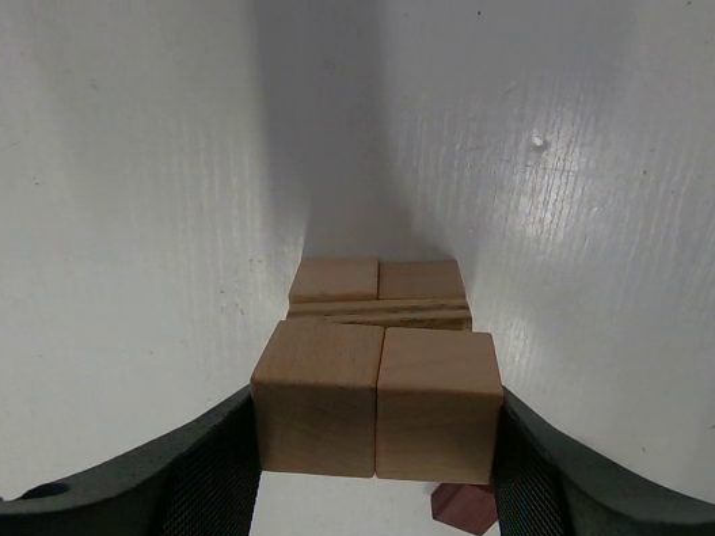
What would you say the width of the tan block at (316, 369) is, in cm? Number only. 3.0
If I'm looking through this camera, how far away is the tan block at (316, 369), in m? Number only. 0.130
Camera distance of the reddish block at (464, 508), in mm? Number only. 253
